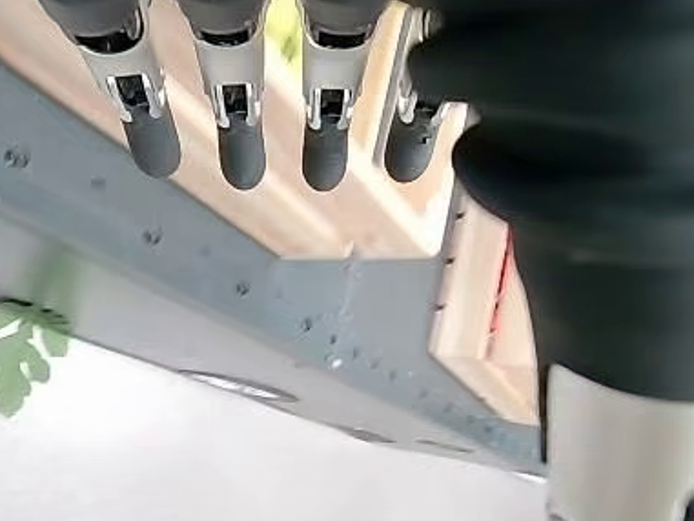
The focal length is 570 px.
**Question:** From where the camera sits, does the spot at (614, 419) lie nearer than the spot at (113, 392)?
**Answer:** Yes

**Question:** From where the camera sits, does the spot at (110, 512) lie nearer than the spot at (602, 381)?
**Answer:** No

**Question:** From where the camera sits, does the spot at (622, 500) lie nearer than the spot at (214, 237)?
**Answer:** Yes

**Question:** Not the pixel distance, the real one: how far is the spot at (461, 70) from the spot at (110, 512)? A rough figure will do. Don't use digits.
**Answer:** Eighty-six centimetres

